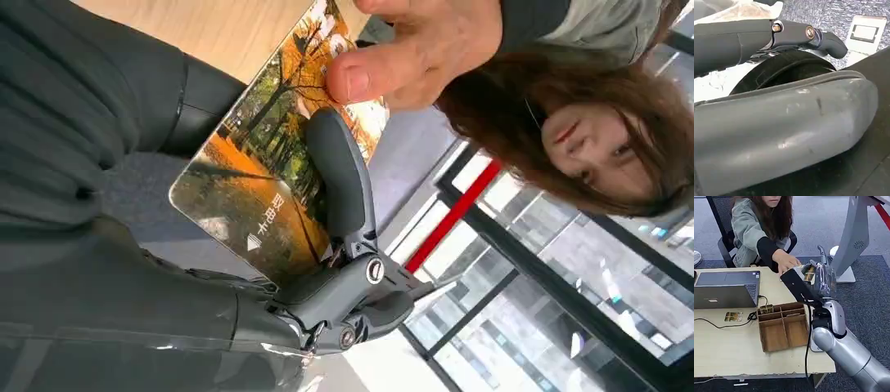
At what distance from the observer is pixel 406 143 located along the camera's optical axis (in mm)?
2589

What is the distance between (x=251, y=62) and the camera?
0.50 metres

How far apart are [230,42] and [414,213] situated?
3.04 m

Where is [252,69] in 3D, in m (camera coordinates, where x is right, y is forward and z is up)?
(-0.135, 0.503, 0.186)

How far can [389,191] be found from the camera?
299.3cm

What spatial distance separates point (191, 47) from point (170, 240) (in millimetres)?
1632

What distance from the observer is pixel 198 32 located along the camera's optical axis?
42.2 cm

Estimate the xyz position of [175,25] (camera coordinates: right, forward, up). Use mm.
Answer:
(-195, 399, 198)

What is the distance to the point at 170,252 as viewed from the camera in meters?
1.90

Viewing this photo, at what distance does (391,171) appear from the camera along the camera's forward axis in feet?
9.04

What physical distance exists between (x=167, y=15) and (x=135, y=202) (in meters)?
1.38

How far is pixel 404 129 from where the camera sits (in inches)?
96.08

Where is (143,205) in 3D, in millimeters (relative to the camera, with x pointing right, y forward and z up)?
(-912, 1573, -33)

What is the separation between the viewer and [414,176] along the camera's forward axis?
122.92 inches

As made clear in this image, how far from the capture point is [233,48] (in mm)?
463
